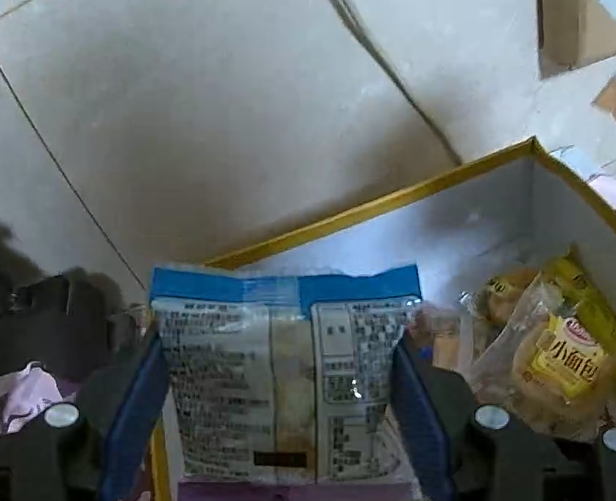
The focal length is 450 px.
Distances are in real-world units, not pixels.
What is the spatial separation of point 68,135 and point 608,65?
0.580 m

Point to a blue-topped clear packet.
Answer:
(285, 378)

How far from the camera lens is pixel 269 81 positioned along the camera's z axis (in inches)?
13.70

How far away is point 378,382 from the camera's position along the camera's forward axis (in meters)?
0.110

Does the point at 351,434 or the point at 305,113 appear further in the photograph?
the point at 305,113

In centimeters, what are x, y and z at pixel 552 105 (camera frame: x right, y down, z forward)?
(27.9, -15.6, 44.0)

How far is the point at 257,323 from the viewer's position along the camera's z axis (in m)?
0.112

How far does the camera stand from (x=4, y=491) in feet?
0.195

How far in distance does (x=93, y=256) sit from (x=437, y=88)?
0.375 metres

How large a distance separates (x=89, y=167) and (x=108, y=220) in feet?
0.200

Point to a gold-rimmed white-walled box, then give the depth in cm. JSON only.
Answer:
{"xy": [554, 217], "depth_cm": 33.2}

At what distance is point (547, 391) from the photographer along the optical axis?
244 mm

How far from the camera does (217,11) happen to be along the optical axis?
0.298 m

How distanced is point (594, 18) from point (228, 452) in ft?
1.442

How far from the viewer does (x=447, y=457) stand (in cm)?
7.3

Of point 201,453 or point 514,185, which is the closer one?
point 201,453

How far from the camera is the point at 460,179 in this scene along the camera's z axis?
327 mm

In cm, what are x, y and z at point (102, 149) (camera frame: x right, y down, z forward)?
(-17.3, -8.4, 34.9)
